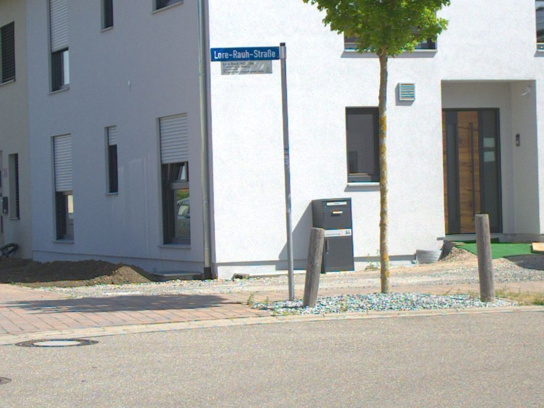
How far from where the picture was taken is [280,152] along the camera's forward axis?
27217mm

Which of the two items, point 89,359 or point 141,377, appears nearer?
point 141,377

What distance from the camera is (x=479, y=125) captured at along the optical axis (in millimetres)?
29471

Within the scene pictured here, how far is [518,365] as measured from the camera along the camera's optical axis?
14.5 meters

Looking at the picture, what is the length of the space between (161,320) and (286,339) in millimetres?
2285

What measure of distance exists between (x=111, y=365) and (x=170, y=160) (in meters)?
15.0

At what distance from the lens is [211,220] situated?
27.7 metres

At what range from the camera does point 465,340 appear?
53.6 ft

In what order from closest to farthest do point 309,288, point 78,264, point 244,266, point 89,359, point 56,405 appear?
point 56,405
point 89,359
point 309,288
point 244,266
point 78,264

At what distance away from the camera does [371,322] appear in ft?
60.0

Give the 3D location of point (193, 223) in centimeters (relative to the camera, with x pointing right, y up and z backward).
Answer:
(-131, -33, -2961)

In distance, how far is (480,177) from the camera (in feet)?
96.6

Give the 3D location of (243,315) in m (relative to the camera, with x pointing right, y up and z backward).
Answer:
(-0.31, -1.18, -18.94)

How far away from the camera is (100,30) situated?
33452 mm

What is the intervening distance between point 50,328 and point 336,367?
4187 millimetres

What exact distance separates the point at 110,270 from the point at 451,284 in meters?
7.45

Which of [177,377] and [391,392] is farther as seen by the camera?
[177,377]

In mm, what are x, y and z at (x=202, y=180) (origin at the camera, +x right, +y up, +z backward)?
(-1115, 372, -28476)

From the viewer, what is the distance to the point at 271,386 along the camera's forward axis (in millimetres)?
13165

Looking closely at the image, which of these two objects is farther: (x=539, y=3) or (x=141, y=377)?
(x=539, y=3)

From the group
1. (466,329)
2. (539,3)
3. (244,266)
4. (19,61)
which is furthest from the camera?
(19,61)

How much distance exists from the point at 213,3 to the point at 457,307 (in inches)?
369

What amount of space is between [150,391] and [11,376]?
5.40 feet
